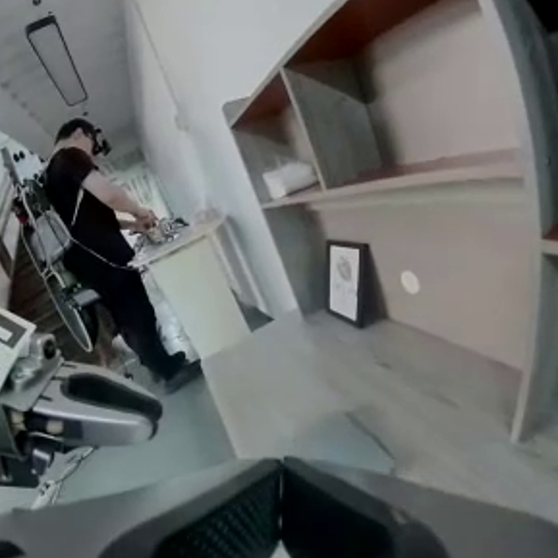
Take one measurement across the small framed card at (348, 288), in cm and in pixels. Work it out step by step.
Actual size ≈ 19.7 cm
Edges: (348, 242), (348, 321)
Size in pixels = 321 - 242 = 79 px
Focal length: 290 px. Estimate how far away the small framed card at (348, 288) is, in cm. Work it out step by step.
Depth = focal length · actual size / size in pixels = 290 · 19.7 / 79 = 72.3 cm
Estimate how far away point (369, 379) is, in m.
0.54
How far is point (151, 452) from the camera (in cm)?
128.9
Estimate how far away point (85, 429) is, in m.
0.20
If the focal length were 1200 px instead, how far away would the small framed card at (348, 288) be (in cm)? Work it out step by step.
Depth = focal length · actual size / size in pixels = 1200 · 19.7 / 79 = 299.2 cm
